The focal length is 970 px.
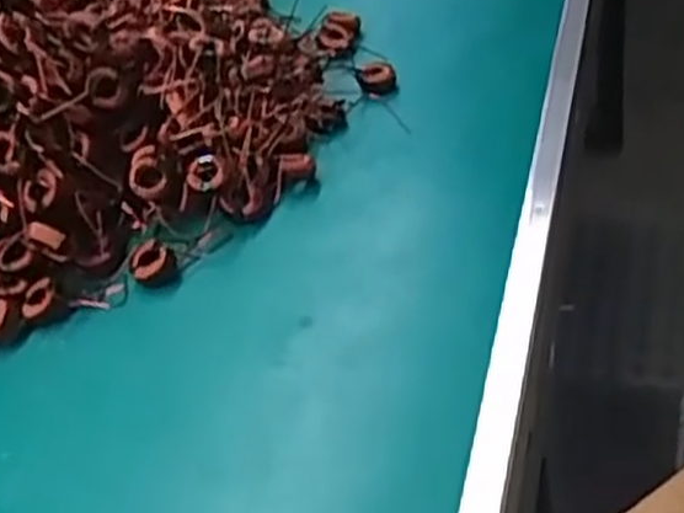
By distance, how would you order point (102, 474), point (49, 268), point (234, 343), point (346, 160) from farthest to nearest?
point (346, 160), point (49, 268), point (234, 343), point (102, 474)

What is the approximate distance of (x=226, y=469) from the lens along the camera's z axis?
458 mm

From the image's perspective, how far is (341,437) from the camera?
18.14 inches

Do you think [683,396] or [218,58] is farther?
[683,396]

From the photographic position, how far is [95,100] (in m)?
0.61

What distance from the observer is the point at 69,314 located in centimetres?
56.1

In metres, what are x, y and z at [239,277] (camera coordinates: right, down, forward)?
(-0.058, 0.012, 0.561)

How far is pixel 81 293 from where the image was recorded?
57.5 cm

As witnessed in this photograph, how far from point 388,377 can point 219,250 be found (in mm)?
151

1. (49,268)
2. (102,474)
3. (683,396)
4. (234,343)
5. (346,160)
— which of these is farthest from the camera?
(683,396)

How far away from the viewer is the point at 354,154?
0.64 m

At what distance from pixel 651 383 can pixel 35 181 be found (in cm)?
71.8

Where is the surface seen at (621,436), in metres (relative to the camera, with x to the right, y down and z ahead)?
(0.305, 0.196, 1.033)

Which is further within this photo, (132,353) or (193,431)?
(132,353)

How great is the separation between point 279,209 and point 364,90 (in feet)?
0.41

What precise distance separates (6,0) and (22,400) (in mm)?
239

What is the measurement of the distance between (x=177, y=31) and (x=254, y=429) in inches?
12.30

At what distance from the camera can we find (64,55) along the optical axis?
0.61 metres

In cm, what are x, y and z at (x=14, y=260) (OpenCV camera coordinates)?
(-18.7, 0.2, 57.5)

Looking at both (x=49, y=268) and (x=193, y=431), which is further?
(x=49, y=268)

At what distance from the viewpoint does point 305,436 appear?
0.47m

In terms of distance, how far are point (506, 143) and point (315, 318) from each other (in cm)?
20.5

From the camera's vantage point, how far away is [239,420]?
1.575 feet
